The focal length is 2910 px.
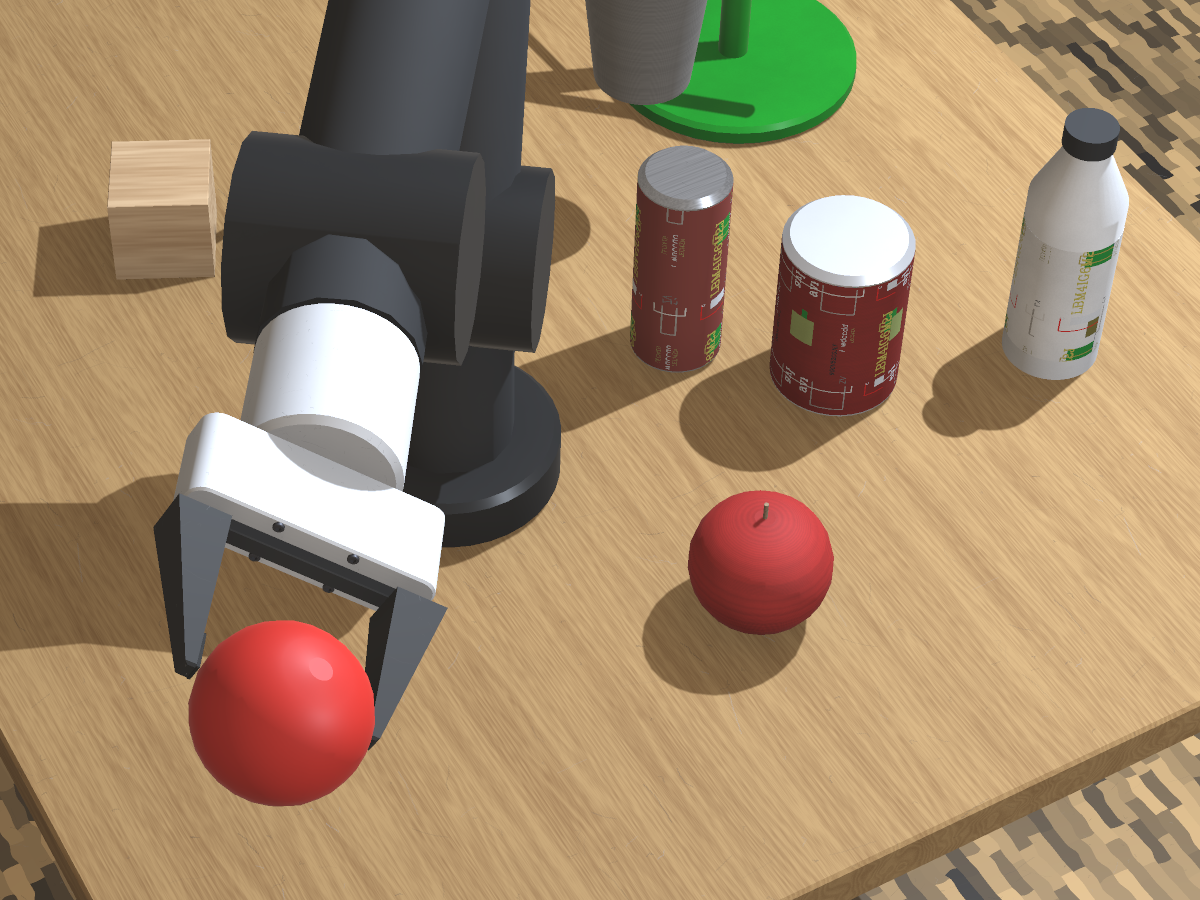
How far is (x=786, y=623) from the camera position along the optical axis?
1524mm

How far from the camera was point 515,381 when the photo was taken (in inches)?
64.19

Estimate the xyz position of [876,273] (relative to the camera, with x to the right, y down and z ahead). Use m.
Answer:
(0.151, -0.096, 1.589)

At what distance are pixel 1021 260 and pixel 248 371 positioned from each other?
447 mm

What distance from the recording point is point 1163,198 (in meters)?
2.71

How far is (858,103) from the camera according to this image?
6.097 ft

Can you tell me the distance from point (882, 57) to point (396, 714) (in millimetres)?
617

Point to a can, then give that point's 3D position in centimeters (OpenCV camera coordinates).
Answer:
[841,304], at (13.2, -8.0, 159.8)

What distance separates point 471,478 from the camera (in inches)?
62.16

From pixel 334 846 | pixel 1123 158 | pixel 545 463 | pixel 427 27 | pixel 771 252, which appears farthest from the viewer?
pixel 1123 158

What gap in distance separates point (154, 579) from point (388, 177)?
380 mm

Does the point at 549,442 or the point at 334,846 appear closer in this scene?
the point at 334,846

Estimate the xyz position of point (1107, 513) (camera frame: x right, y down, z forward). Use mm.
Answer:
(282, 35, 1621)

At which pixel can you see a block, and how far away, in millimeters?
(162, 209), 1691 millimeters

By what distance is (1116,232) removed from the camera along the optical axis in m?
1.62

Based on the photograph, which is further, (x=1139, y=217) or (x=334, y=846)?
(x=1139, y=217)

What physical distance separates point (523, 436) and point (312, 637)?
0.50m

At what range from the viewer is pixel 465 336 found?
51.96 inches

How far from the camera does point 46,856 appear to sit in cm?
217.3
